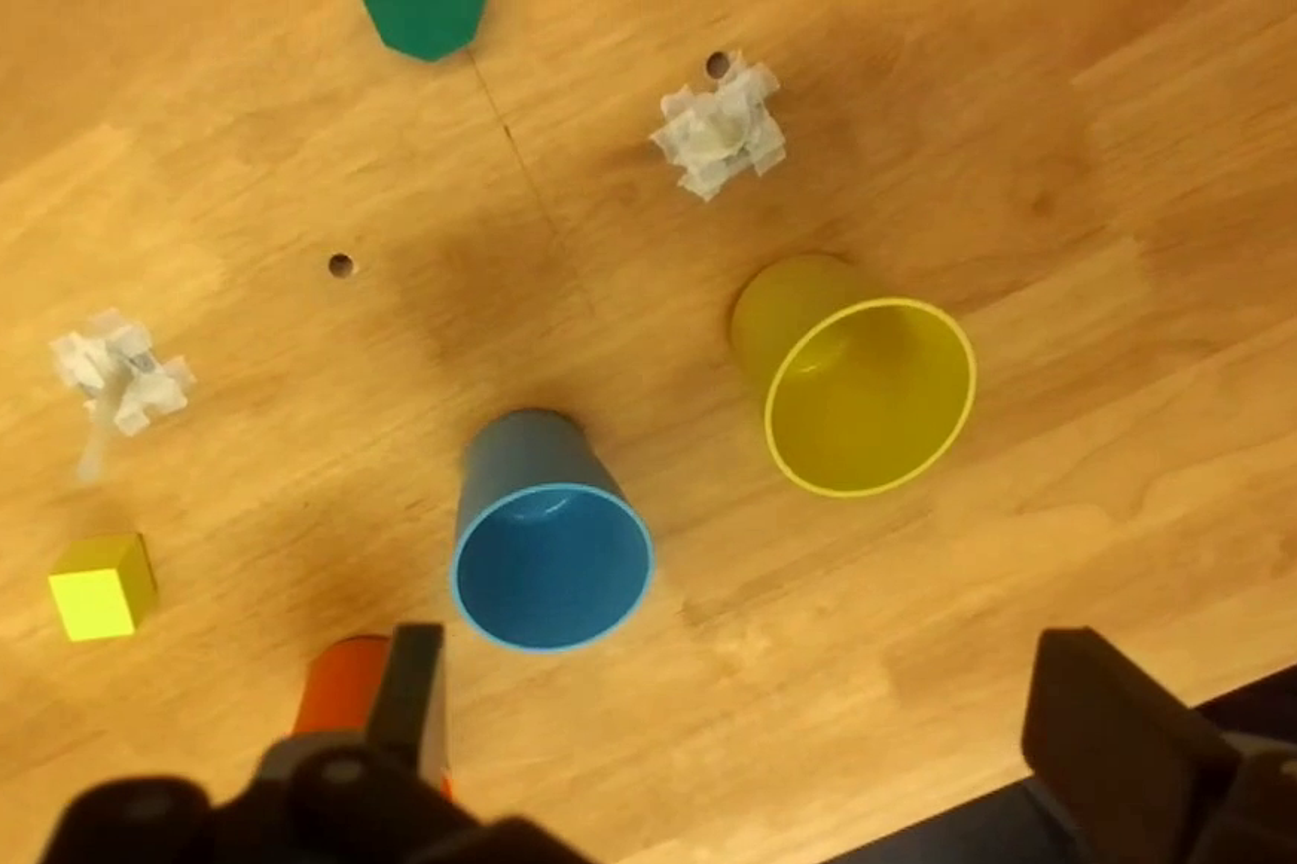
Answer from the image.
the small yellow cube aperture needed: 4.1 cm.
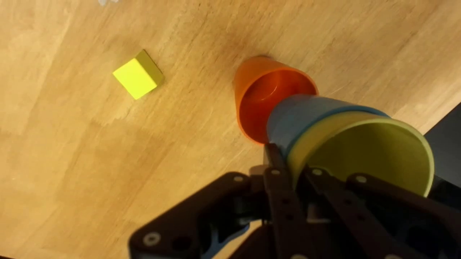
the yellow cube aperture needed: 4.1 cm.
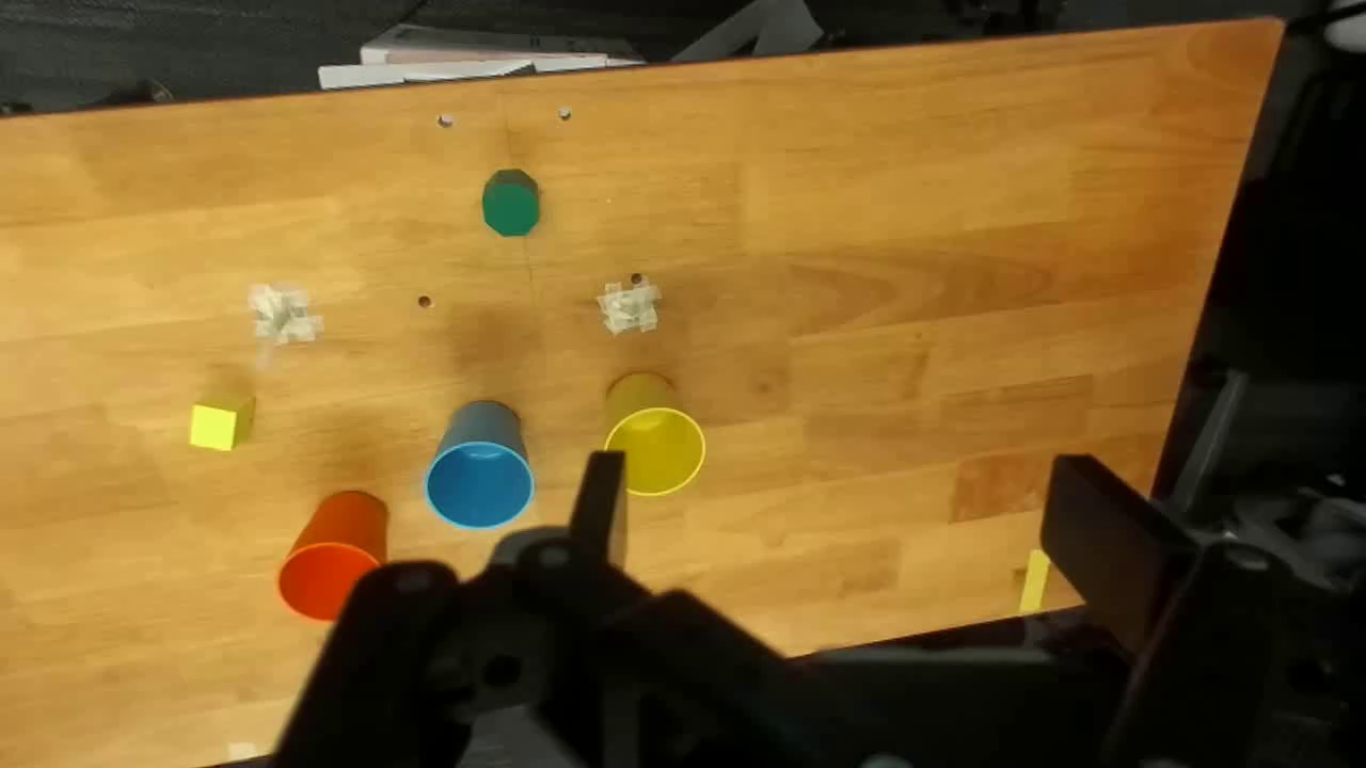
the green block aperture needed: 3.9 cm.
